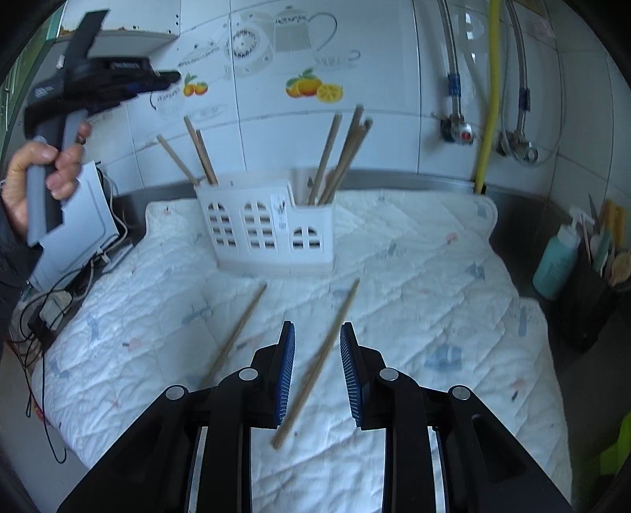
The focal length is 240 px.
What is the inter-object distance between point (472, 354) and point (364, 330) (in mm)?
131

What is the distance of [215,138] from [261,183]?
10.17 inches

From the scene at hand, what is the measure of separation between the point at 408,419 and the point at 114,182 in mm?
853

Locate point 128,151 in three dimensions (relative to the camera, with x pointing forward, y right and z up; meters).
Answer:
(0.455, -0.504, 0.317)

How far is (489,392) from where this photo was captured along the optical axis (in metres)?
0.177

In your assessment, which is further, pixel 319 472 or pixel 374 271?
pixel 374 271

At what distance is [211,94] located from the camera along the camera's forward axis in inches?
14.16

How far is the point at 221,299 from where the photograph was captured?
32.5 cm

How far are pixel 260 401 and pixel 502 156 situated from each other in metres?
0.515

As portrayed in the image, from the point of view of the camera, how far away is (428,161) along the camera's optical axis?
14.82 inches

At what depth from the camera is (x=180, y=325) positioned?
11.29 inches

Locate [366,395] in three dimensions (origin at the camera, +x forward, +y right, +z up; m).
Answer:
(0.071, 0.017, -0.042)

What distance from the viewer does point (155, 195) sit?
507 mm

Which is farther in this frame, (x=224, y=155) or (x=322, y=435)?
(x=224, y=155)

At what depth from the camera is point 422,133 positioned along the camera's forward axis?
34.7 centimetres

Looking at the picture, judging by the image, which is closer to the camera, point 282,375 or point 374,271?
point 282,375

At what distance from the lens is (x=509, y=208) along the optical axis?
354 mm

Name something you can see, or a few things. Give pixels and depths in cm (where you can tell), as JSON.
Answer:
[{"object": "dark utensil holder", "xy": [592, 284]}, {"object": "white appliance", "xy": [75, 237]}, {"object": "white quilted mat", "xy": [414, 284], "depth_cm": 32.4}, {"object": "teal bottle", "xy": [558, 257]}, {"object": "yellow hose", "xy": [493, 98]}, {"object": "white slotted utensil basket", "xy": [272, 233], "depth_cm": 32.0}]
